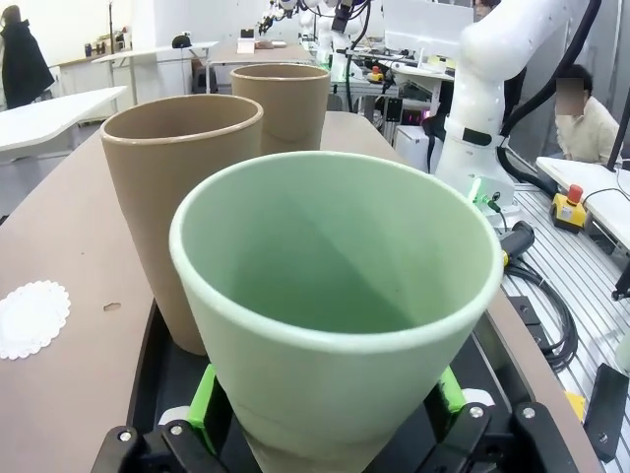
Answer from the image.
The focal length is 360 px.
Which is nearer to us in this shot, pixel <505, 390> or pixel <131, 205>?
Going with pixel <131, 205>.

Which is nearer to us in this shot, pixel <92, 88> or pixel <189, 450>?
Going with pixel <189, 450>.

Which is nearer to us in this shot, pixel <322, 320> or pixel <66, 424>?
Going with pixel <322, 320>.

Range to pixel <76, 338>? Roughly is fine.
Maybe 23 cm.

How far apart are pixel <131, 205> and pixel <322, 320> in real space, point to point? Roughly is fine.
About 11 cm apart.

